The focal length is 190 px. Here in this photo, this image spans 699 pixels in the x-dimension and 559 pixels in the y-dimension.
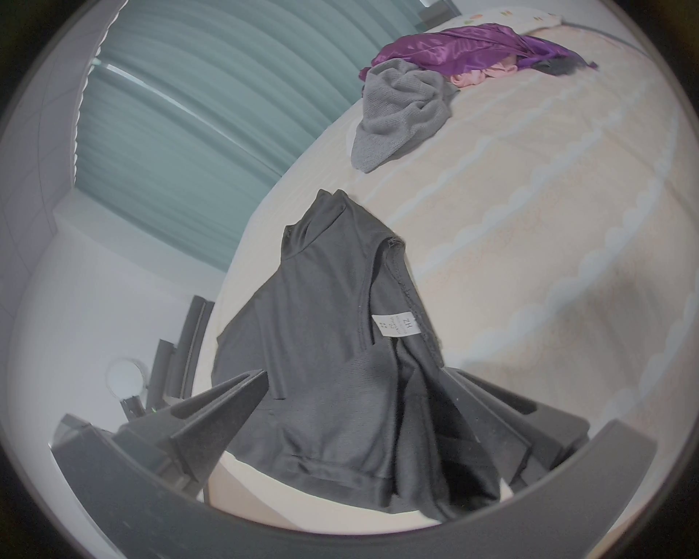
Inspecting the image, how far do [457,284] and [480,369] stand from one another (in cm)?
6.1

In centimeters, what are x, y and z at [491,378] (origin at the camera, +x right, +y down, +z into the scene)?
(8.5, 5.9, 8.8)

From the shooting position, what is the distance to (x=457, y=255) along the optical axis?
135mm

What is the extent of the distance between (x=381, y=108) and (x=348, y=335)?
31.5 cm

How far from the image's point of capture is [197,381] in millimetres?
624

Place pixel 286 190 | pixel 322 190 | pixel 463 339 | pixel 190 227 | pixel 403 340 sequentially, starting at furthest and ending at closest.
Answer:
pixel 190 227, pixel 286 190, pixel 322 190, pixel 403 340, pixel 463 339

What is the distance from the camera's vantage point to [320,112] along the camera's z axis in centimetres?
105.4

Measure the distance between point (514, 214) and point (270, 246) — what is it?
523 millimetres

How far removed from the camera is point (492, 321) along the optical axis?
0.101m

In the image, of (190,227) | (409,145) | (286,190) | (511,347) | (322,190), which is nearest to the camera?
(511,347)

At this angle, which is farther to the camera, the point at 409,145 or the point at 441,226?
the point at 409,145

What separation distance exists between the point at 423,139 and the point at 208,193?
1.983 metres

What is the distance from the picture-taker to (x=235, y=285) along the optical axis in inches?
25.30

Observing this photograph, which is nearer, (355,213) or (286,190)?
(355,213)

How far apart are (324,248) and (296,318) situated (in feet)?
0.343

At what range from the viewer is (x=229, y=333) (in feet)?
1.435

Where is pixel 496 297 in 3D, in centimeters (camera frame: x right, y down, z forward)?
(9.7, 1.2, 10.4)

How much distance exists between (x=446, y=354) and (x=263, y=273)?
42.6cm

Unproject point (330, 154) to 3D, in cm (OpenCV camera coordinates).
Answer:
(-5.9, -38.8, 52.0)

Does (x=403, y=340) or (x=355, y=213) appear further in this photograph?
(x=355, y=213)

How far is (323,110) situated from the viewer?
1045 mm

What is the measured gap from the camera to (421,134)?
21.1cm

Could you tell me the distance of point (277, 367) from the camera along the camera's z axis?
0.231 meters
